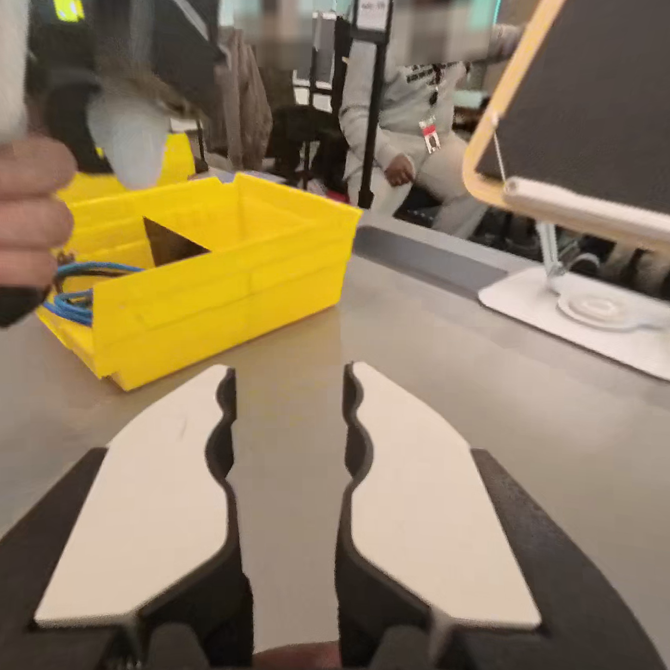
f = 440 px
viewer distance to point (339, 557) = 3 in
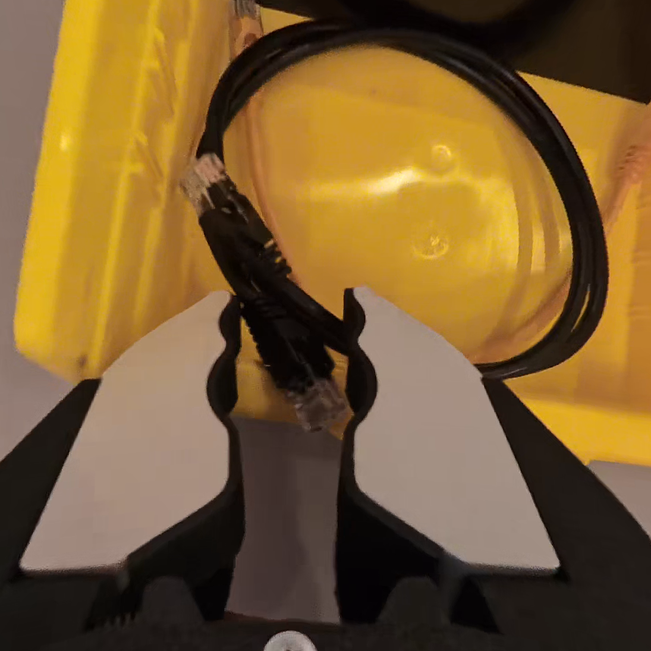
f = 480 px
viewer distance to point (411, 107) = 8 in
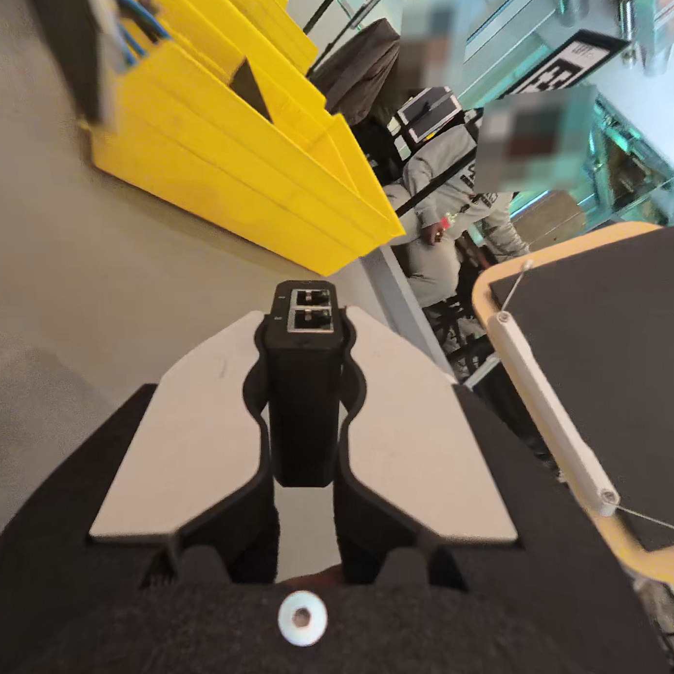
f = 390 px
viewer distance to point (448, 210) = 78 in
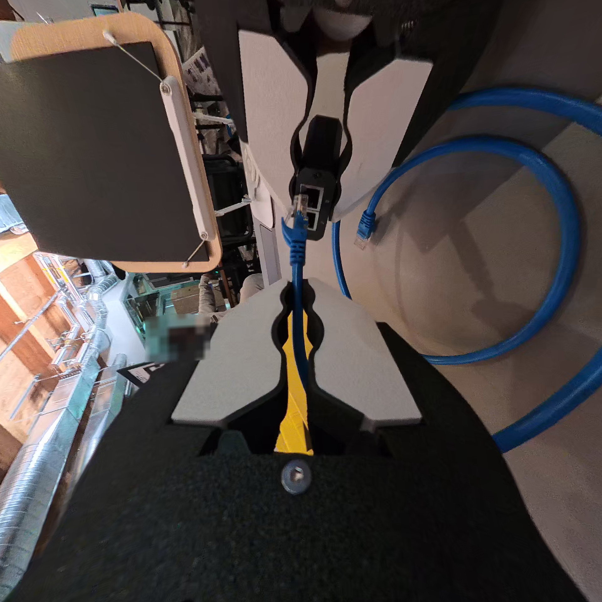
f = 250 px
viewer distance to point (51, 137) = 15 in
